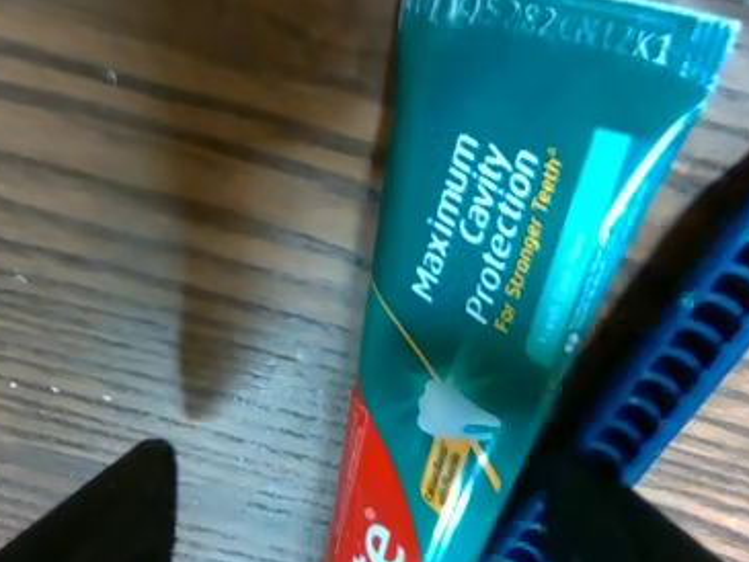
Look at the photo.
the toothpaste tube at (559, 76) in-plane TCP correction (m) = 0.021 right, 0.056 up
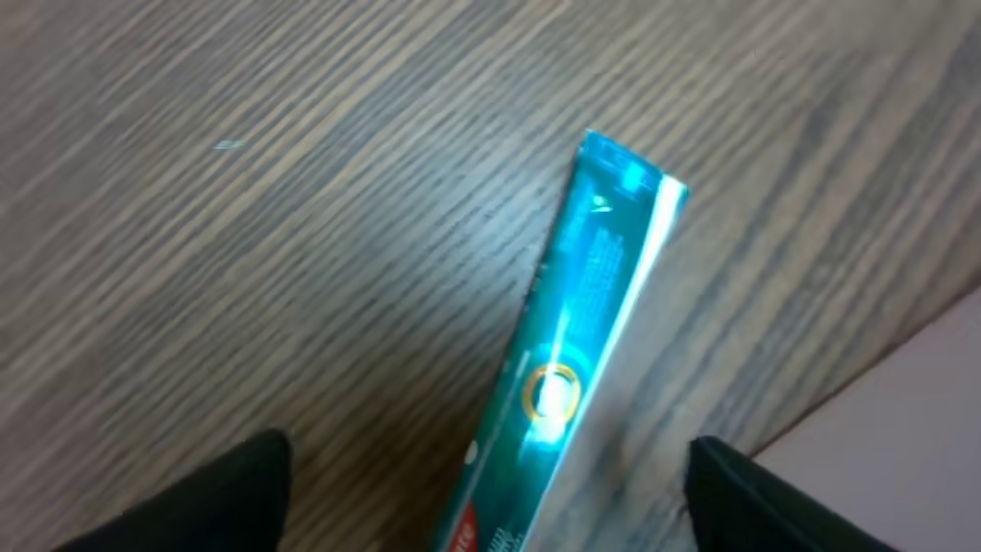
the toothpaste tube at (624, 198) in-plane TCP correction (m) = 0.036 right, 0.032 up
